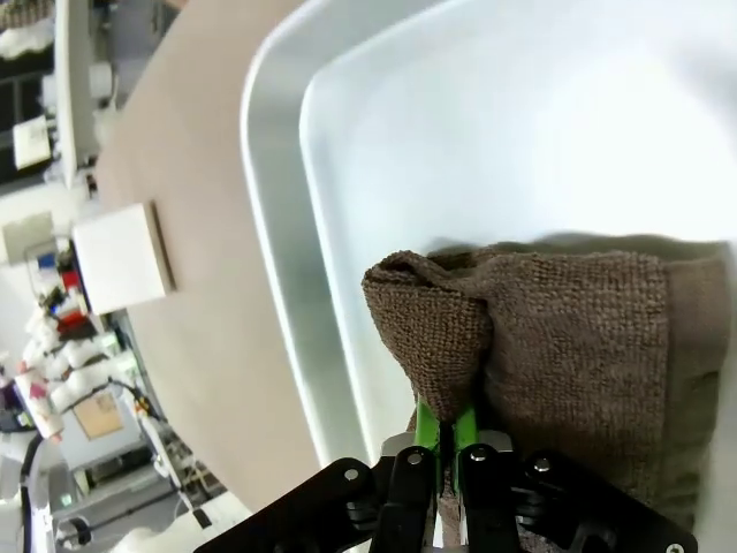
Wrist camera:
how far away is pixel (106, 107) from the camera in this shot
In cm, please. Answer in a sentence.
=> The depth at pixel (106, 107) is 337.6 cm.
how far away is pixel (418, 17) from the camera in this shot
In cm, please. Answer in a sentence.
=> The depth at pixel (418, 17) is 12.5 cm.
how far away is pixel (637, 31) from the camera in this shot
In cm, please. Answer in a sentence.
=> The depth at pixel (637, 31) is 7.9 cm.
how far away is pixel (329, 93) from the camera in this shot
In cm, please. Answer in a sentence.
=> The depth at pixel (329, 93) is 17.0 cm.
